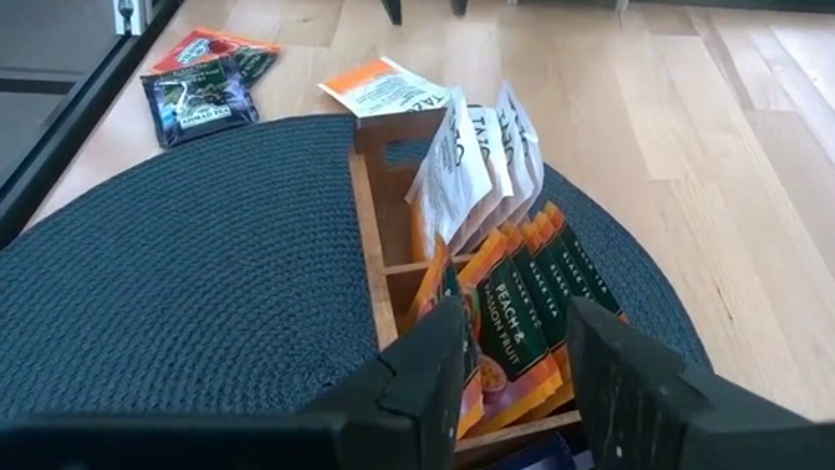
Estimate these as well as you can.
The gap from the gripper tips to the tray near 405,251 is around 5.4 inches.
